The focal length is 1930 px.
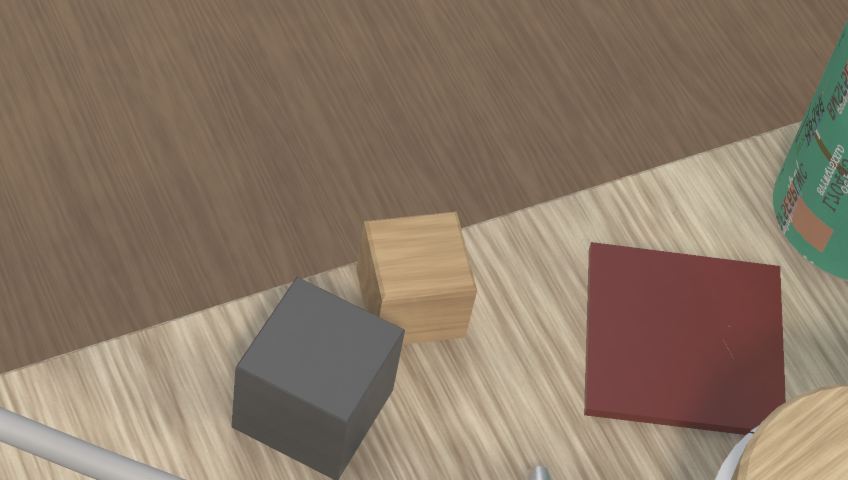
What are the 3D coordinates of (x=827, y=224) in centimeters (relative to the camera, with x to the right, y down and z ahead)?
(14.6, -0.6, 69.5)

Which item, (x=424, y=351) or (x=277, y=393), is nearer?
(x=277, y=393)

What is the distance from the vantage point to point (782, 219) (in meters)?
0.72

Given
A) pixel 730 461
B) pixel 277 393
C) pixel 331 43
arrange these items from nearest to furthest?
pixel 730 461, pixel 277 393, pixel 331 43

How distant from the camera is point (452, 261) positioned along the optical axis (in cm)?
66.2

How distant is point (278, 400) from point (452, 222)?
0.310 feet

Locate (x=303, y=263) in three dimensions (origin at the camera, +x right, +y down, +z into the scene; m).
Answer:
(-0.109, 0.021, 1.739)

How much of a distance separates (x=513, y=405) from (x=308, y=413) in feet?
0.28

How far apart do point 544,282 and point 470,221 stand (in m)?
1.09

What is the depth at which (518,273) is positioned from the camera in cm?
70.2

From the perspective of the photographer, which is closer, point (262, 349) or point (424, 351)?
point (262, 349)

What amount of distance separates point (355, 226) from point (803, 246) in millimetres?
1076

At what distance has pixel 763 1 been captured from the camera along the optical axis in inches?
78.30

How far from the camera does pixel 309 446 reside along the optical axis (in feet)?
2.09

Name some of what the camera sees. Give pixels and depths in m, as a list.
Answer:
- tile [683, 339]: 0.689 m

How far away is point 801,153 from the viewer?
696mm

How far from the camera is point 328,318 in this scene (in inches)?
24.95

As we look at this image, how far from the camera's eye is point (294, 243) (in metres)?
1.75
